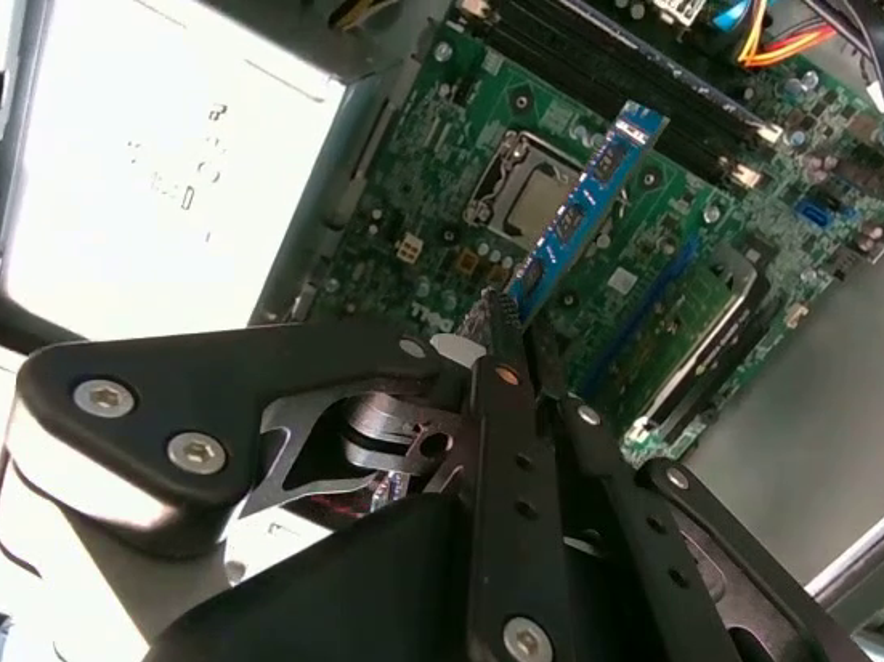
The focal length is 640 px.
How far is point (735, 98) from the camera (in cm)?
29.9
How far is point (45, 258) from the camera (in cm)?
19.8
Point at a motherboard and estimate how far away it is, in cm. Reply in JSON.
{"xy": [756, 201], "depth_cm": 32.4}
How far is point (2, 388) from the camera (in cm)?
20.7
